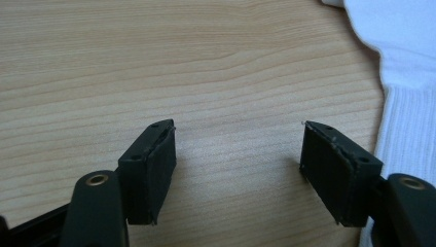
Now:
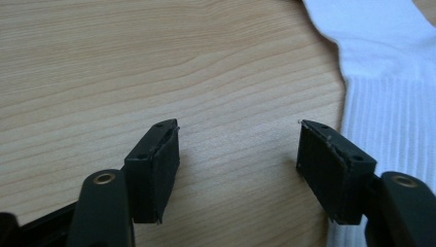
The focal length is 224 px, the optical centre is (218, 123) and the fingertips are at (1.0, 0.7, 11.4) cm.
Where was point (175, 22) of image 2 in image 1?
[217, 19]
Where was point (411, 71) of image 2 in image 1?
out of view
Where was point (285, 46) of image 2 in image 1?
[324, 51]
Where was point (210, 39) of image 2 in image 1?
[250, 38]
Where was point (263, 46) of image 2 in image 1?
[302, 49]
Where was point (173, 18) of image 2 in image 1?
[215, 15]
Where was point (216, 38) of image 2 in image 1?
[256, 37]
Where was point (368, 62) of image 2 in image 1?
[411, 73]
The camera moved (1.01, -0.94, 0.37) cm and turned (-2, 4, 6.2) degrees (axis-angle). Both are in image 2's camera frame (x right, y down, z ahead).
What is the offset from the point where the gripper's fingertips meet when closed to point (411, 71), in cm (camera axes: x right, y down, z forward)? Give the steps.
Same point in image 1: out of view, so can't triangulate
Depth by eye ≈ 13.6 cm
Right of the camera ≈ 11.9 cm
Down from the camera ≈ -3.2 cm
From the fingertips = (right, down, depth) − fingertips = (11.9, -3.2, 13.6) − (1.0, 0.7, 11.4) = (10.9, -3.9, 2.2) cm
Would the fingertips close on that exact spot? no
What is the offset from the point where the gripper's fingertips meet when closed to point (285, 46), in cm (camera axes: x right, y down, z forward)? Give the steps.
Same point in image 1: (324, 51)
Lens distortion: small
Corrected for the turn = (324, 51) rotated by (2, -4, -6.2) degrees = (298, 34)
Shift in x = 298 − 285 = 13 px
Pixels from centre = 298 − 218 = 80 px
Depth = (focal length × move right − pixels from centre × move ahead) ÷ shift = (224 × 1.01 − 80 × 0.37) ÷ 13 = (226.24 − 29.6) ÷ 13 = 196.64 ÷ 13 = 15.1 cm
Right of the camera = (x − centre x) × depth ÷ focal length = (285 − 218) × 15.1 ÷ 224 = 4.5 cm
Down from the camera = (y − centre y) × depth ÷ focal length = (46 − 123) × 15.1 ÷ 224 = -5.2 cm
From the fingertips = (right, down, depth) − fingertips = (4.5, -5.2, 15.1) − (1.0, 0.7, 11.4) = (3.5, -5.9, 3.7) cm
Would the fingertips close on that exact spot? no
